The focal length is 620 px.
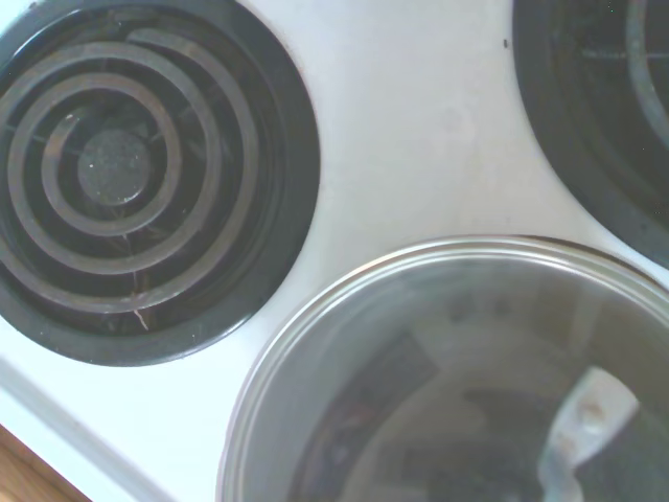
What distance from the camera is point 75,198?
0.961 ft

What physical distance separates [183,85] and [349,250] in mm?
107

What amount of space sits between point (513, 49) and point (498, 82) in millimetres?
15

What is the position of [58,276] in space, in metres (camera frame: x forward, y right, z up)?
(0.293, -0.132, -0.010)

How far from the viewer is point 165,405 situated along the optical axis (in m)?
0.293

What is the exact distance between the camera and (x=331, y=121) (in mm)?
287

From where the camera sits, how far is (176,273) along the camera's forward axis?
0.944 feet

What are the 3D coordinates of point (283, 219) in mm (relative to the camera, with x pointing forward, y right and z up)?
(288, -27, 16)

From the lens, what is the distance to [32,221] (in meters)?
0.293

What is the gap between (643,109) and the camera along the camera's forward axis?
27.0cm

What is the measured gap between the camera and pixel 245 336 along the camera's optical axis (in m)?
0.289

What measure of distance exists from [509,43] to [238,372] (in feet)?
0.632

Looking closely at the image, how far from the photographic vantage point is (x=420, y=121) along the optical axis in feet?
0.931

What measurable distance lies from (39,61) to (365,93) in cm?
15.4

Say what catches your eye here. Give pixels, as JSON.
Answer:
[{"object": "lid", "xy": [438, 366]}]
